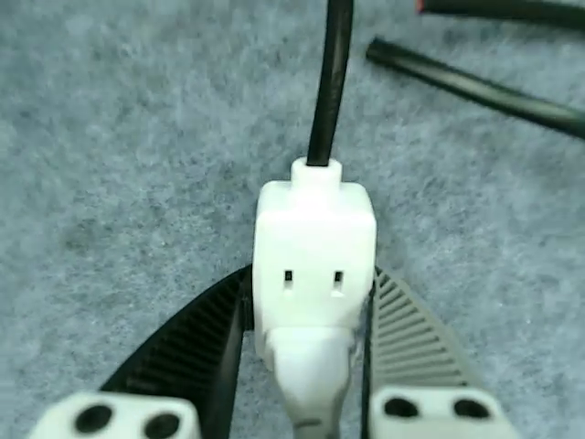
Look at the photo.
Where along the depth axis is the outlet socket @ <313, 230>, counting from the camera, in cm?

10.0 cm

Which is farther away in this picture, pixel <210, 14> or pixel <448, 304>?

pixel <448, 304>

I want the one farther from the camera, pixel <110, 326> or pixel <331, 296>.

pixel <110, 326>

What's the distance to pixel <21, 267> from the camera position, in cm?

13.2 cm

Is the gap between the camera and pixel <222, 198> smaller than 9 cm? Yes or no?

no

What depth would a depth sensor at the camera report for pixel <537, 314>, in cm?

13.8 cm

Calculate the distance from pixel <21, 267> to the outlet socket @ <313, 230>. (Unit: cm)

9.8 cm

